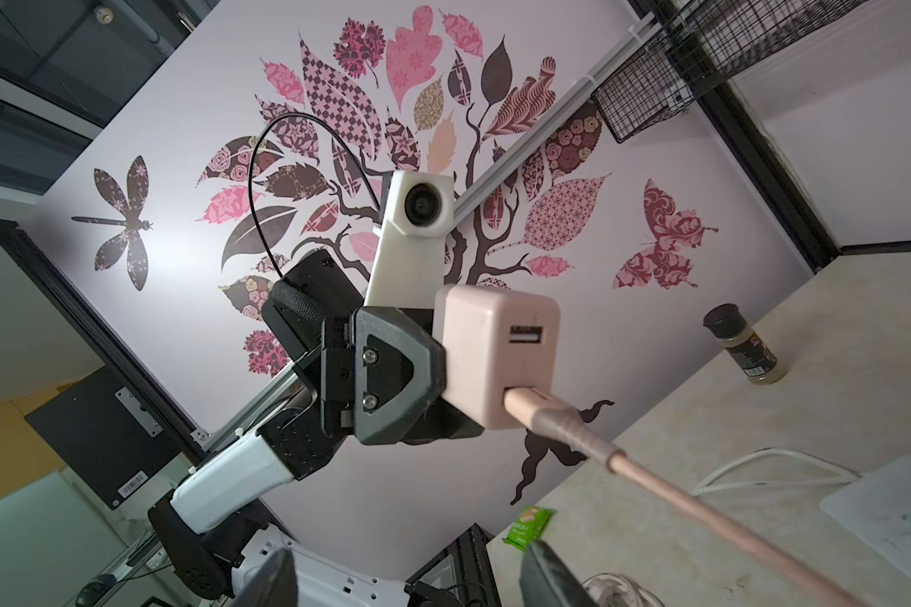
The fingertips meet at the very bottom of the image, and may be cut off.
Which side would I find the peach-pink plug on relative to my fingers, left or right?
Right.
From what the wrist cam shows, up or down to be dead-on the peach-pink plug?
Up.
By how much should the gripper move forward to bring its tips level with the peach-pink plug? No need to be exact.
Approx. 0.05 m.
